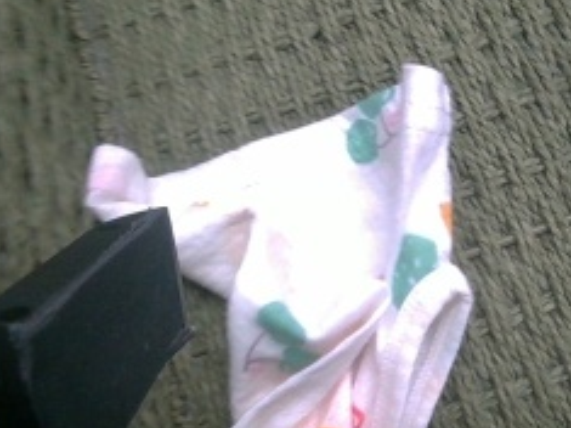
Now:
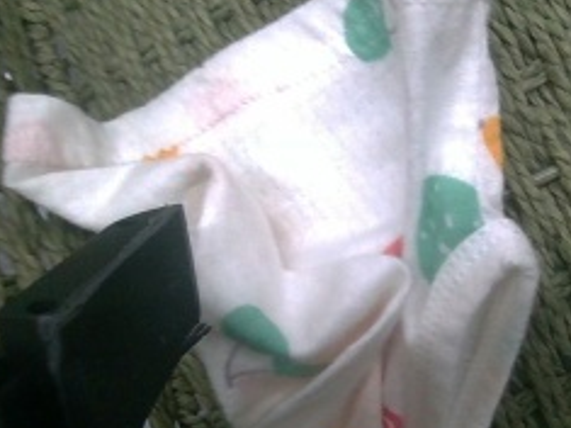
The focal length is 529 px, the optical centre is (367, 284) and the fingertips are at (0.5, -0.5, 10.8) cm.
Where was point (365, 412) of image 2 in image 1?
[339, 406]
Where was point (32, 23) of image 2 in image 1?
[99, 100]
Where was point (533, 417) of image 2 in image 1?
[458, 422]
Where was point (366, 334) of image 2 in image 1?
[354, 334]
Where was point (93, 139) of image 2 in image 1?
[145, 187]
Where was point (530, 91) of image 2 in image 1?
[464, 198]
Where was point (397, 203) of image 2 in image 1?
[375, 257]
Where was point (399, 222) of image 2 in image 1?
[378, 267]
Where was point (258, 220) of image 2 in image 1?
[279, 255]
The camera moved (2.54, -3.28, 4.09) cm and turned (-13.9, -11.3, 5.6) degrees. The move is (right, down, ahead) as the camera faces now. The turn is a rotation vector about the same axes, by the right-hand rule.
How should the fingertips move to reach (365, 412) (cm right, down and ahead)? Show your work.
In image 1: (339, 406)
Lens distortion: small
With the camera's turn undone = (339, 406) rotated by (13.9, 11.3, -5.6) degrees = (449, 273)
Parallax in y = 273 - 412 = -139 px
Pixels from centre = 273 - 284 = -11 px
Depth = (focal length * move down - pixels from centre * move ahead) / parallax = (529 * (-3.28) - (-11) * 4.09) / (-139) = (-1735.12 - (-44.99)) / (-139) = -1690.13 / (-139) = 12.2 cm
Right of the camera = (x - centre x) * depth / focal length = (365 - 367) * 12.2 / 529 = 0.0 cm
Down from the camera = (y - centre y) * depth / focal length = (412 - 284) * 12.2 / 529 = 3.0 cm
Offset = (right, down, depth) - fingertips = (0.0, 3.0, 12.2) - (0.5, -0.5, 10.8) = (-0.5, 3.5, 1.4) cm
Between the fingers? no
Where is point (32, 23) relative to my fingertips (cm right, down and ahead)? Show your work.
In image 1: (99, 100)
Lens distortion: small
With the camera's turn undone = (99, 100) rotated by (13.9, 11.3, -5.6) degrees = (175, -13)
Parallax in x = 175 - 32 = 143 px
Pixels from centre = 175 - 367 = -192 px
Depth = (focal length * move right - pixels from centre * move ahead) / parallax = (529 * 2.54 - (-192) * 4.09) / 143 = (1343.66 - (-785.28)) / 143 = 2128.94 / 143 = 14.9 cm
Right of the camera ~ -9.6 cm
Down from the camera ~ -7.5 cm
Offset = (right, down, depth) - fingertips = (-9.6, -7.5, 14.9) - (0.5, -0.5, 10.8) = (-10.1, -7.0, 4.1) cm
Between the fingers? no
